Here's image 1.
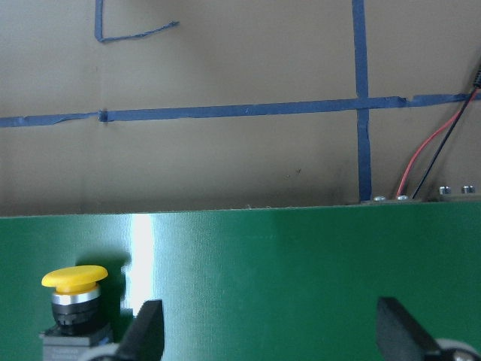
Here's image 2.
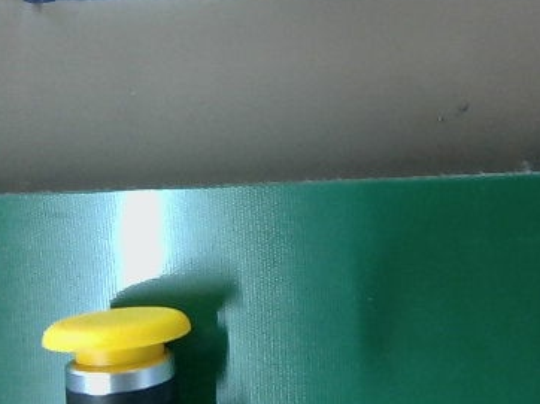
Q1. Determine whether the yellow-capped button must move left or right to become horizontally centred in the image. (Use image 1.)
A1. right

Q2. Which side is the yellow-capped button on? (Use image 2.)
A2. left

